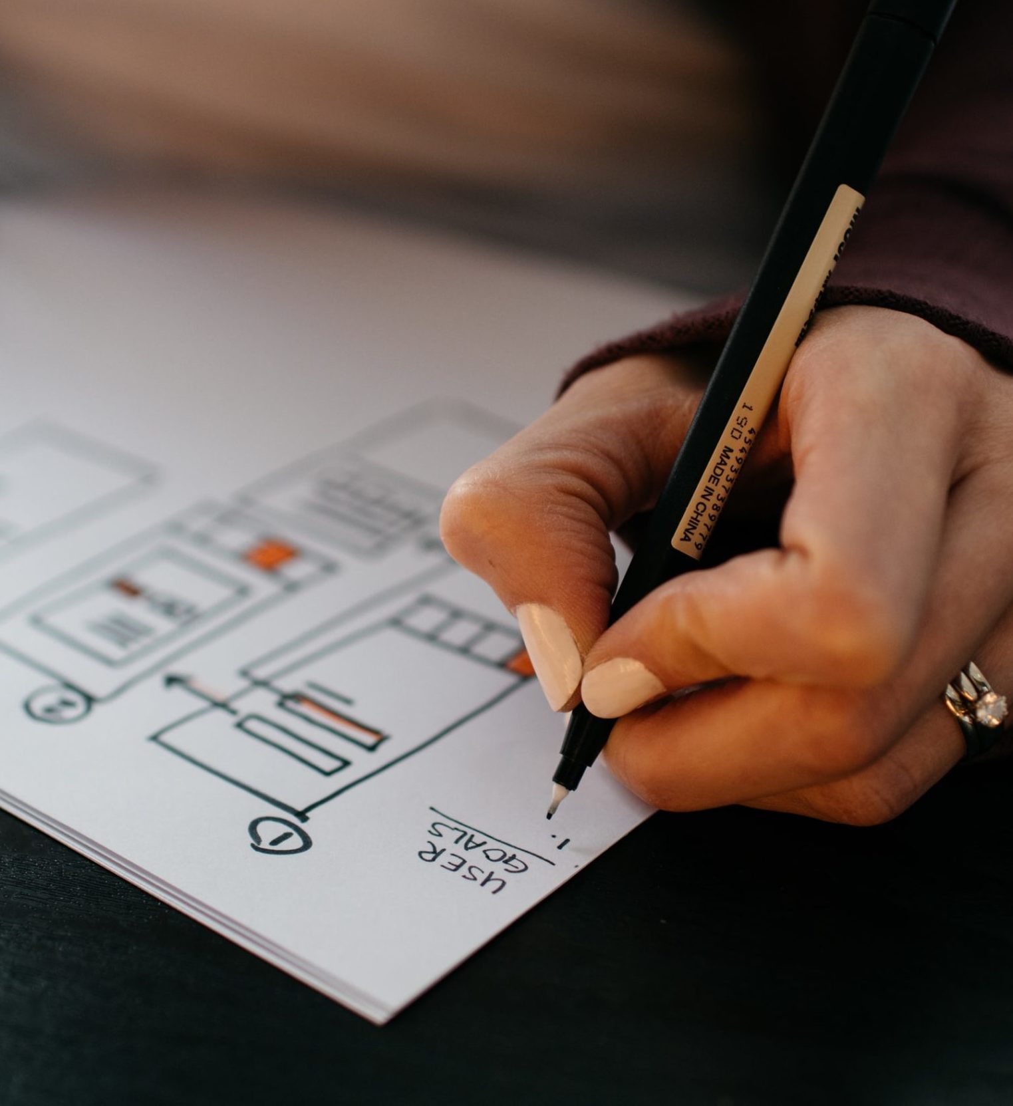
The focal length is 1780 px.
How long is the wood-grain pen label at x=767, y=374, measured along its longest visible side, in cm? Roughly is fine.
About 6 centimetres.
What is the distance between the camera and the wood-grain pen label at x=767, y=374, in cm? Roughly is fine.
About 26 centimetres.
